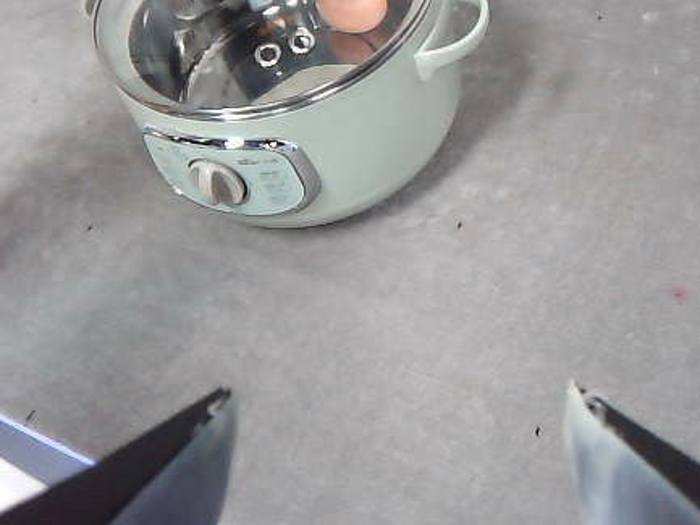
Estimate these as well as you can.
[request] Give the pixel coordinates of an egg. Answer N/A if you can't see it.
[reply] (x=354, y=0)
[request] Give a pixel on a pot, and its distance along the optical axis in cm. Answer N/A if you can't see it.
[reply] (x=320, y=139), 45.9 centimeters
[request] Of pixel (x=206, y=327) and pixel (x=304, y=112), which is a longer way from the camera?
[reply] Ranking pixel (x=206, y=327) and pixel (x=304, y=112) by depth, the farther comes out as pixel (x=206, y=327).
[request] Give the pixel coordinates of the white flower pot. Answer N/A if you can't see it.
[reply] N/A
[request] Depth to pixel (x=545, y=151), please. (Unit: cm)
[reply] Pixel (x=545, y=151) appears at a camera distance of 54.3 centimeters.
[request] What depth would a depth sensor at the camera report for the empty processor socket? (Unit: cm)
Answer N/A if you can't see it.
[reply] N/A
